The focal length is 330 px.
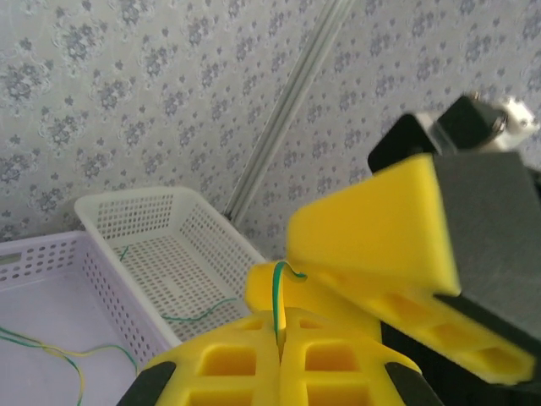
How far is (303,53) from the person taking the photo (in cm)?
76.5

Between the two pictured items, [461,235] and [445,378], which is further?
[445,378]

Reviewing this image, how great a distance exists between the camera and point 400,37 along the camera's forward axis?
670 millimetres

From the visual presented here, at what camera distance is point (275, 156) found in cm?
88.3

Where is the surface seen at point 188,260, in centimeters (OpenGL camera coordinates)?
(-18.3, -12.2, -70.7)

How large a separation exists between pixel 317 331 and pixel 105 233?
64.2 centimetres

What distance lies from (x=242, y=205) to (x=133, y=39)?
549 mm

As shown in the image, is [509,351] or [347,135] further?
[347,135]

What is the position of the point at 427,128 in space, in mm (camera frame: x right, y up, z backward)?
(71, 35, -154)

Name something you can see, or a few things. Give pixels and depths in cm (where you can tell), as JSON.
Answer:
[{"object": "white basket", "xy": [169, 245], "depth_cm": 71.7}, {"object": "green cable", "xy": [276, 290]}, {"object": "purple basket", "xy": [51, 288], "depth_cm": 51.8}]

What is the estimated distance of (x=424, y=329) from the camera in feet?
0.241

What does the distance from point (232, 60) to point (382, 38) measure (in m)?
0.321

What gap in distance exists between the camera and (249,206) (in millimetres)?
957

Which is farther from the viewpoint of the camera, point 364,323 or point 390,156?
point 390,156

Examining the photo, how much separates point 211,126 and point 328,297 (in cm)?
63.2

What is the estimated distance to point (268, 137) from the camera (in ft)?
2.819

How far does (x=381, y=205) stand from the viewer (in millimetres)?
75

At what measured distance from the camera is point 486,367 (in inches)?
2.84
